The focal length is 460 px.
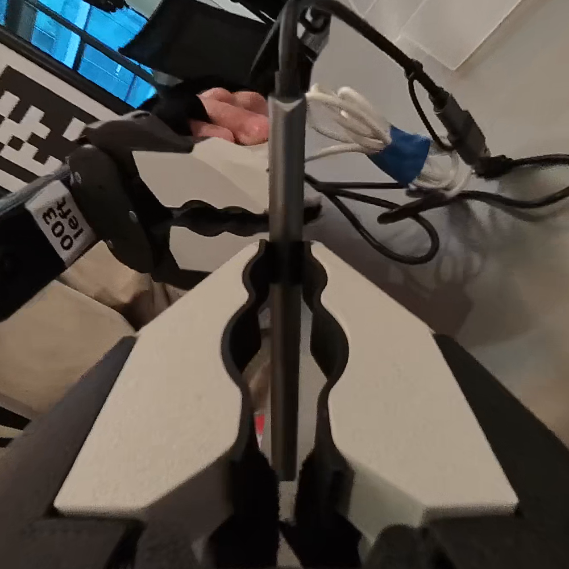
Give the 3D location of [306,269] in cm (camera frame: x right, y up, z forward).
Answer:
(0.6, 0.4, 12.8)

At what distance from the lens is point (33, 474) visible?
0.222 ft

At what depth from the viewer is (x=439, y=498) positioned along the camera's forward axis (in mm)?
64

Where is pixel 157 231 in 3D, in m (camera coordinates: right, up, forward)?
(-0.064, 0.027, 0.237)

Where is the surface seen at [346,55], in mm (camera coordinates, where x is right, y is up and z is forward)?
(83, 298, 603)

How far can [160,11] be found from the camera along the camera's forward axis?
141.3cm

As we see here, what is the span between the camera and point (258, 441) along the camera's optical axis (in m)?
0.31

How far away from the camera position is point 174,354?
0.294 ft

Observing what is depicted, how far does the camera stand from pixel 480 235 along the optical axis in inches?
8.97

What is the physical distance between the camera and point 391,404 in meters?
0.08

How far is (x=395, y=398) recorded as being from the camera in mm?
79

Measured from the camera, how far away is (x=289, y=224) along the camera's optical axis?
131mm
